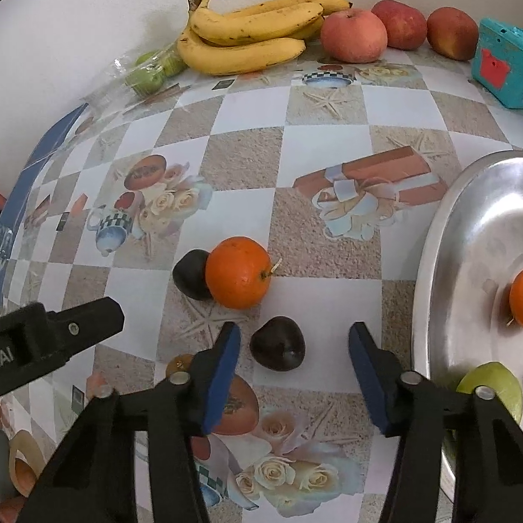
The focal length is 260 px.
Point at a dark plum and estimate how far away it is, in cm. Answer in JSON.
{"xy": [277, 349], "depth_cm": 11.6}
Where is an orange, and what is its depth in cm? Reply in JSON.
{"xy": [239, 271], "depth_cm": 11.9}
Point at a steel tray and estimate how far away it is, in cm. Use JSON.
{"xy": [486, 206], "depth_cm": 12.8}
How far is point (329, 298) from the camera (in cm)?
13.8
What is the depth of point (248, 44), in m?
0.212
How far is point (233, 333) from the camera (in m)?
0.106
